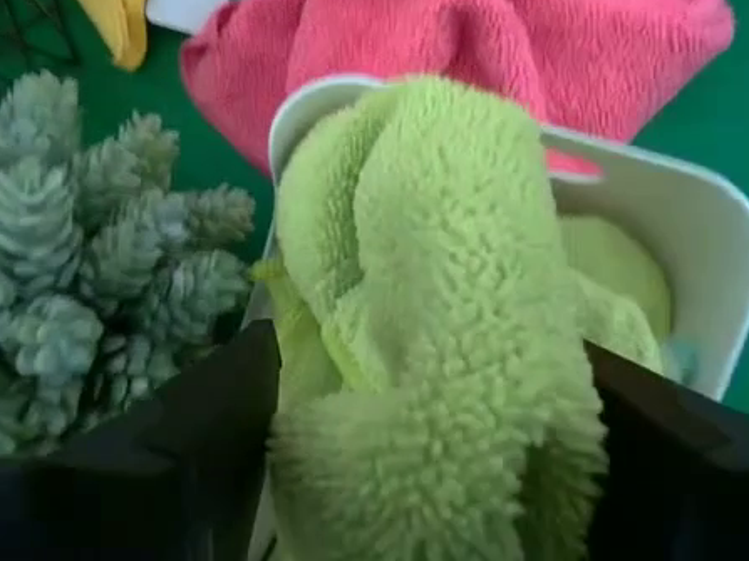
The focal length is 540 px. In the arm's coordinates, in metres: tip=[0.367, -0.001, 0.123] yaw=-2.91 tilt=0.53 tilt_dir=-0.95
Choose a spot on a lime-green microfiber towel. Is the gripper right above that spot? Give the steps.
Lime-green microfiber towel: pixel (436, 458)
Where the gripper would land: (428, 339)
Offset right in the image ≈ 0.010 m
Offset up in the image ≈ -0.011 m
Image right, in the arm's axes = (cos(yaw), sin(yaw)) = (cos(-2.91), sin(-2.91)) = (-0.973, -0.230)
Image up, in the arm's axes = (-sin(yaw), cos(yaw)) = (0.230, -0.973)
Move = offset right × image right + offset up × image up = 0.010 × (-0.973, -0.230) + (-0.011) × (0.230, -0.973) = (-0.012, 0.008) m
Target = tip + move = (0.367, -0.001) + (-0.012, 0.008) = (0.355, 0.007) m
Distance to move = √((-0.012)² + 0.008²) = 0.014 m
Lined up (within 0.02 m)? 0.014 < 0.02, so yes
